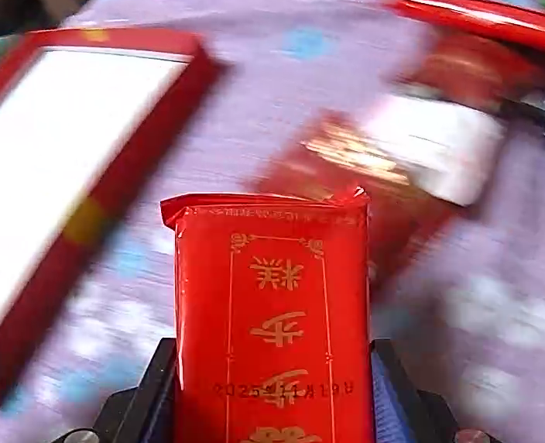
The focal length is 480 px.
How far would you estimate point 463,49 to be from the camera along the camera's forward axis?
0.626 feet

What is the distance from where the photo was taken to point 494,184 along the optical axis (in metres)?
0.185

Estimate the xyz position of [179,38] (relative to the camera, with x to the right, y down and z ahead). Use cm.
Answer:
(-6.2, -12.2, 29.7)

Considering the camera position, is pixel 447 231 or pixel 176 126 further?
pixel 176 126

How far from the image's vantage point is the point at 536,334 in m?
0.149

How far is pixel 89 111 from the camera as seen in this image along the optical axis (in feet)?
1.102

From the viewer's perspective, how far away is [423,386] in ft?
0.516

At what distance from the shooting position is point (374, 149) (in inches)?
7.44

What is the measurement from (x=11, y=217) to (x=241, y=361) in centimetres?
27.5

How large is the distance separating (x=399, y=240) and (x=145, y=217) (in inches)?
5.66

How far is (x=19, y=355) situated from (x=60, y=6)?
1.391 metres

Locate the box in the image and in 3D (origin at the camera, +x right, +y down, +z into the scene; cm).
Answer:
[42, 153], at (-17.5, -5.2, 33.1)

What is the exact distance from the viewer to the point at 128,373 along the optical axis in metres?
0.207

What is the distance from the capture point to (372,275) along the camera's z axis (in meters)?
0.180

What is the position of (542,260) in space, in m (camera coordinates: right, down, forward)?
(0.103, 0.015, 0.161)

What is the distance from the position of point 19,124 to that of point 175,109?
188 mm

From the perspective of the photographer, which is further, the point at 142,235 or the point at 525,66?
the point at 142,235

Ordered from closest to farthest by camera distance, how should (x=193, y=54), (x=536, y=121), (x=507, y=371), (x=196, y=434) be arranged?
(x=196, y=434), (x=507, y=371), (x=536, y=121), (x=193, y=54)
